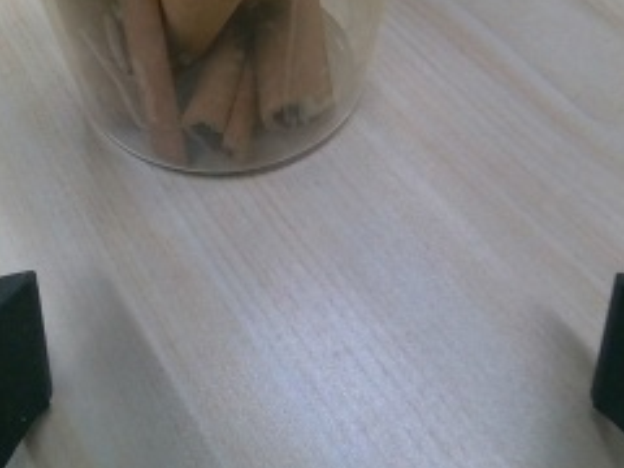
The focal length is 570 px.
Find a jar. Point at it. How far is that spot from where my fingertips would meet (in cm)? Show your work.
Where the fingertips would meet: at (314, 289), depth ≈ 11.2 cm
Jar: at (219, 35), depth ≈ 9.4 cm
Ahead = object depth - fingertip depth = 9.4 - 11.2 = -1.8 cm
Right of the fingertips ≈ -1.7 cm
Down from the fingertips ≈ -4.3 cm
Straight-line distance = √(ahead² + right² + down²) = √((-1.8)² + (-1.7)² + (-4.3)²) = 5.0 cm
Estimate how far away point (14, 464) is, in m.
0.091
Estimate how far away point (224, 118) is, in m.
0.106
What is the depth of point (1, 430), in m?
0.073
